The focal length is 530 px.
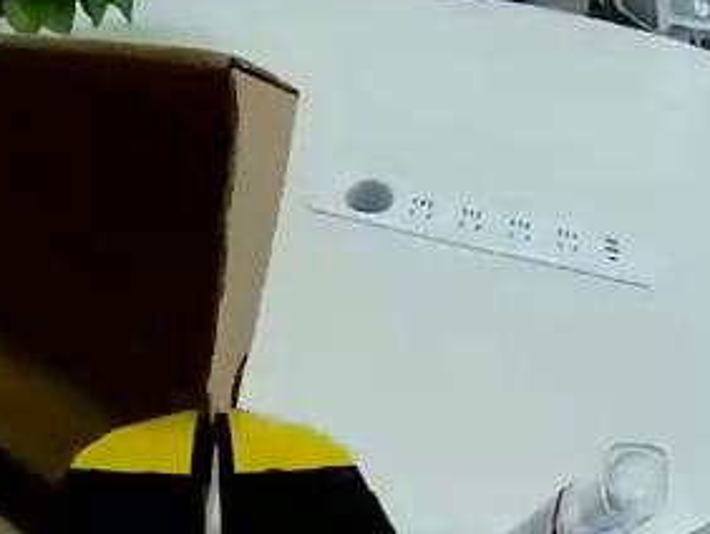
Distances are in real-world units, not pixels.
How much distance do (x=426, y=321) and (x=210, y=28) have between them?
0.567 m

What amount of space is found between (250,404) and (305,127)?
0.986ft

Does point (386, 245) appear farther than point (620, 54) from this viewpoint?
No

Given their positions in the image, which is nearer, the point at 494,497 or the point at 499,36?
the point at 494,497

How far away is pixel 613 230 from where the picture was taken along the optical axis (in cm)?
42.1

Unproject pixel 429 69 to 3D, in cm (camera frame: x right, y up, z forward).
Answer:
(9.8, 23.3, 61.1)

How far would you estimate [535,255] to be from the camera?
15.72 inches

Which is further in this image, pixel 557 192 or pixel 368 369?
pixel 557 192

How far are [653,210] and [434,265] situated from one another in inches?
9.28

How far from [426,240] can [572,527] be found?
263mm

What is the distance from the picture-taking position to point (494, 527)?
10.16 inches

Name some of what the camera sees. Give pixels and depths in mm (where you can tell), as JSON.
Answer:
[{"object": "power strip", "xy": [484, 222], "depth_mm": 423}, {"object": "lid", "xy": [26, 215]}, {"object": "small bottle", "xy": [577, 515], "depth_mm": 173}]

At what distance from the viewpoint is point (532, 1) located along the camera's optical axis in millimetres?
2499

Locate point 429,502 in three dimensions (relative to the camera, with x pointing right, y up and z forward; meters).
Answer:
(0.046, -0.127, 0.268)

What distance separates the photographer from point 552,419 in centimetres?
30.4

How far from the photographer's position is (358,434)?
0.296 meters

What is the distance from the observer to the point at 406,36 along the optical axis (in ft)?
2.227

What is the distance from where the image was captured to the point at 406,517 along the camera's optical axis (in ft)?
0.859
